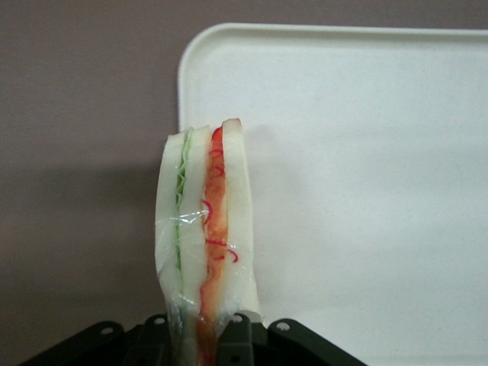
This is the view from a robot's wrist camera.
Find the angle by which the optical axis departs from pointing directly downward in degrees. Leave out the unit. 8
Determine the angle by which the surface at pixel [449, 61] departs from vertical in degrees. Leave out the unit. 90
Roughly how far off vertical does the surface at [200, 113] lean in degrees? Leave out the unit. 88
